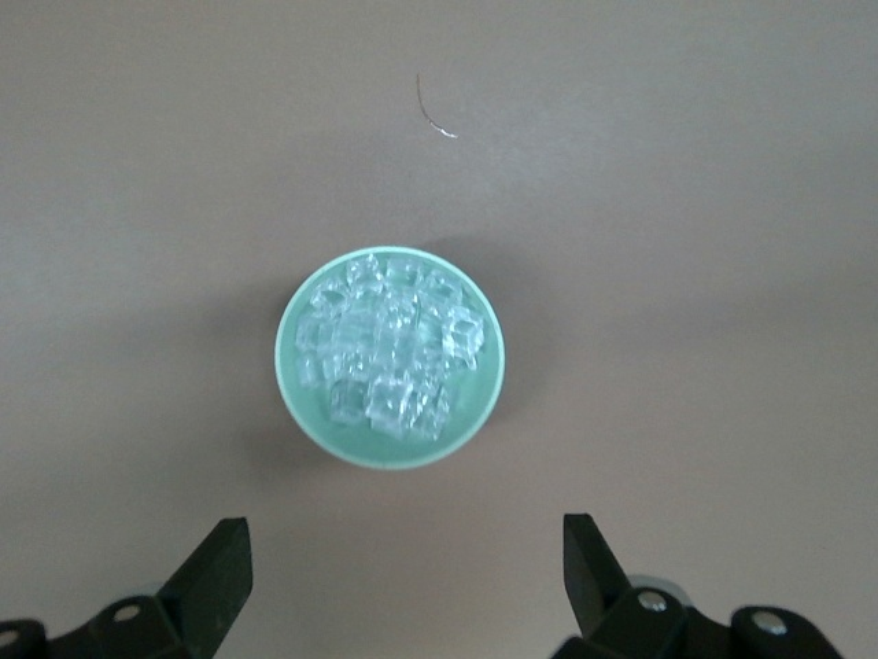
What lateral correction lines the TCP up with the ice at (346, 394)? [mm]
Roughly 47 mm to the left for the ice at (346, 394).

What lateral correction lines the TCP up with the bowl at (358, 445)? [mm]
Roughly 40 mm to the left for the bowl at (358, 445).

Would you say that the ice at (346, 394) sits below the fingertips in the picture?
No.

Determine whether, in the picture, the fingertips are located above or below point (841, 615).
The fingertips appear above point (841, 615) in the picture.

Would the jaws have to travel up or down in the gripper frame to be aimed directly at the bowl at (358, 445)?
In the tool frame, the vertical direction toward the bowl at (358, 445) is down.

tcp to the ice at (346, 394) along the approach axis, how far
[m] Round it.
Close to 0.17 m.

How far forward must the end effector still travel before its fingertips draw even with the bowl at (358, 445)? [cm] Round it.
Approximately 17 cm.

